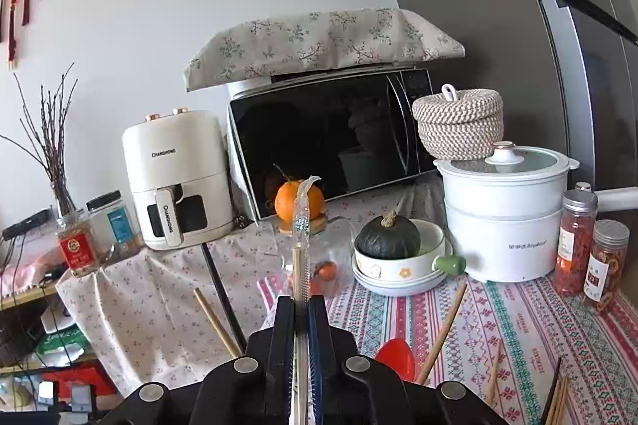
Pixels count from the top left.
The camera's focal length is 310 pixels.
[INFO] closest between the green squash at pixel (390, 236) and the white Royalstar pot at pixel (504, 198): The white Royalstar pot.
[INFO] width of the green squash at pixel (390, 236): 9.7cm.
